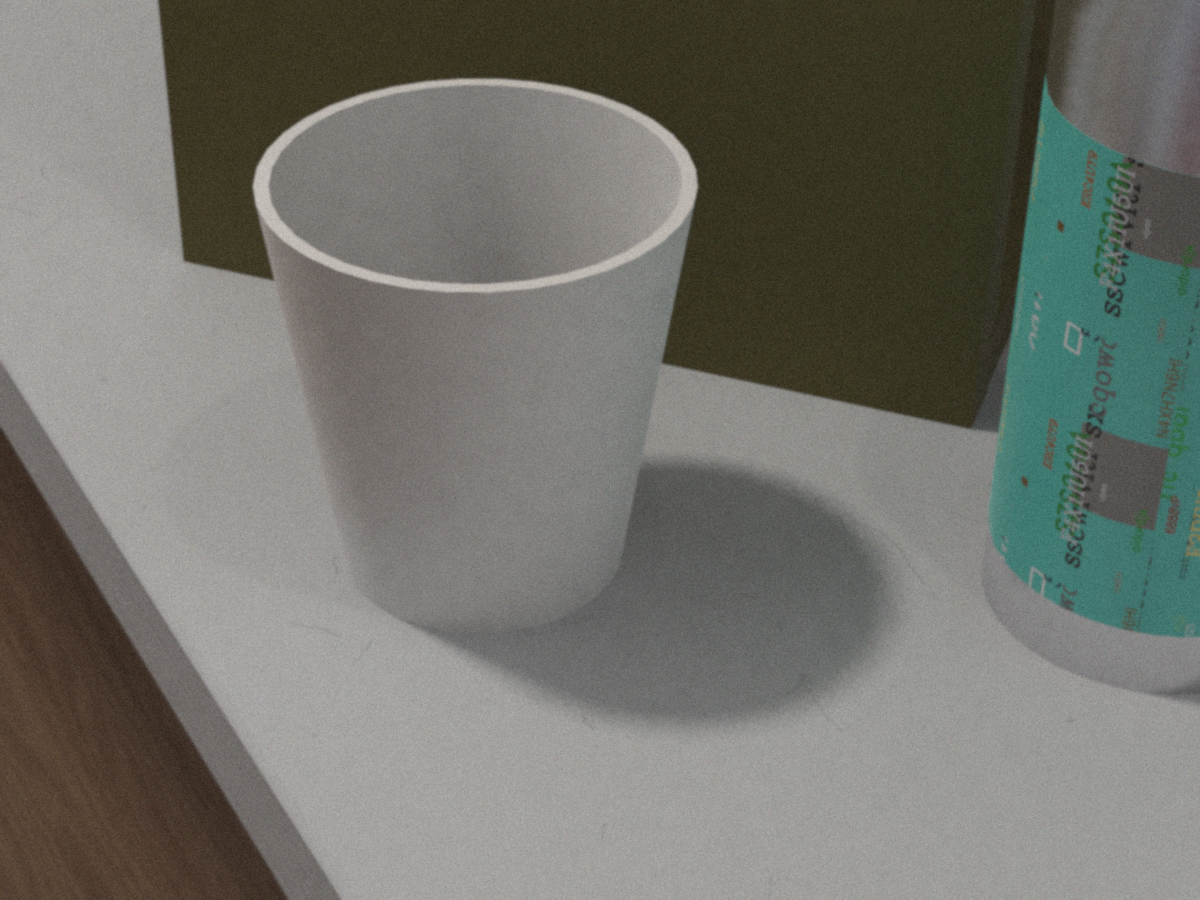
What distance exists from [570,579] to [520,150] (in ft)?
0.30

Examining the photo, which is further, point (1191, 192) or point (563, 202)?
point (563, 202)

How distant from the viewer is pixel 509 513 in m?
0.48

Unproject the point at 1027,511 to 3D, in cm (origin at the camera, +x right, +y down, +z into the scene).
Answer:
(8.6, 1.2, 48.9)

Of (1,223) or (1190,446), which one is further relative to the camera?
(1,223)

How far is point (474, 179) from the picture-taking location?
1.706ft

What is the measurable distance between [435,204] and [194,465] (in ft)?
0.28

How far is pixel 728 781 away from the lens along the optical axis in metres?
0.47

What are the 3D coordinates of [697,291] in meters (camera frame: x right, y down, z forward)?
(0.023, -0.038, 0.575)

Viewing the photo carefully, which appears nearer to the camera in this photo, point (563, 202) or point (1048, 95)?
point (1048, 95)

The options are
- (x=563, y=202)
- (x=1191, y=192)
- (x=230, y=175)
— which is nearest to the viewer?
(x=1191, y=192)

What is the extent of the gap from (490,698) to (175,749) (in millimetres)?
1148

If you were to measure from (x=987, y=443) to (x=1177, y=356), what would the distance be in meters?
0.12

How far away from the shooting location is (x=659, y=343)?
0.48 meters

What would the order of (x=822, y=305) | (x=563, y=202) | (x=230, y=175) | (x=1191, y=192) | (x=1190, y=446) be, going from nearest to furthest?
(x=1191, y=192)
(x=1190, y=446)
(x=563, y=202)
(x=822, y=305)
(x=230, y=175)

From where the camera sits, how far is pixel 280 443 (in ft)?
1.84

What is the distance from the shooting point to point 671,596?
0.52 meters

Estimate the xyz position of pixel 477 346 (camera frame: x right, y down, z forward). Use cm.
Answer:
(-2.3, -1.9, 45.1)

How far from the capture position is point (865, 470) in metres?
0.56

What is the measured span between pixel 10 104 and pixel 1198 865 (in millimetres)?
415

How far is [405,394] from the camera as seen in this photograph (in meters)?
0.46

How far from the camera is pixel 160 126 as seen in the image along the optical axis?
68.9 cm

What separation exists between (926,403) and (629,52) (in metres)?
0.11
